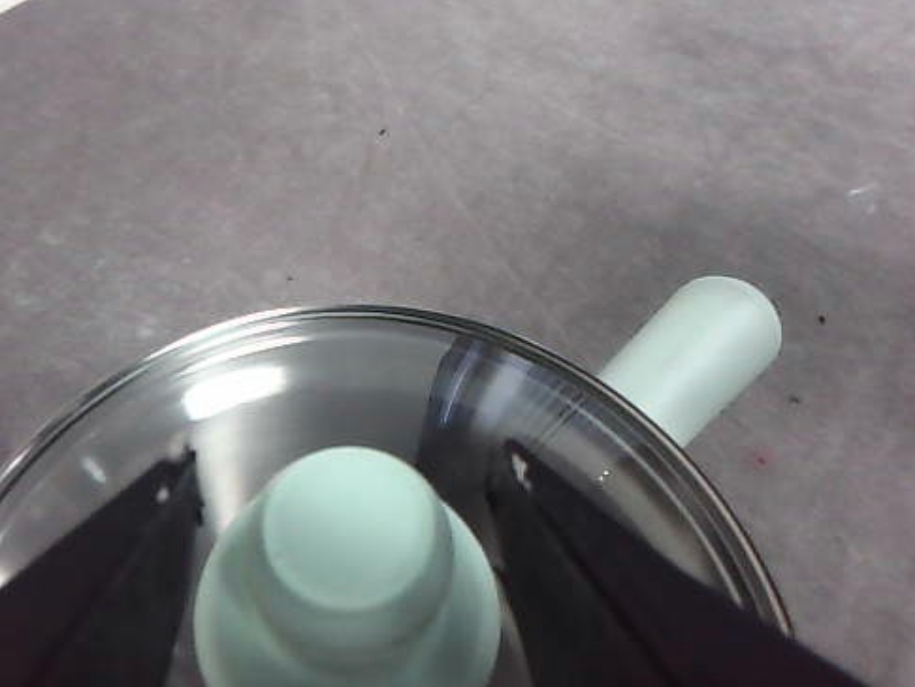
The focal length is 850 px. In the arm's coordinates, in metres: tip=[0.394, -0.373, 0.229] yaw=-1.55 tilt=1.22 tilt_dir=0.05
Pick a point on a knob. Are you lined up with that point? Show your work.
Knob: at (349, 590)
Where the gripper would land if lowered straight down: (355, 500)
Offset right in the image ≈ -0.001 m
Offset up in the image ≈ -0.013 m
Image right, in the arm's axes = (cos(yaw), sin(yaw)) = (cos(-1.55), sin(-1.55)) = (0.021, -1.000)
Image up, in the arm's axes = (-sin(yaw), cos(yaw)) = (1.000, 0.021)
Move = offset right × image right + offset up × image up = -0.001 × (0.021, -1.000) + (-0.013) × (1.000, 0.021) = (-0.013, 0.001) m
New position = tip + move = (0.394, -0.373) + (-0.013, 0.001) = (0.381, -0.372) m
Length of the move = √((-0.013)² + 0.001²) = 0.013 m
Lined up (within 0.02 m)? 0.013 < 0.02, so yes
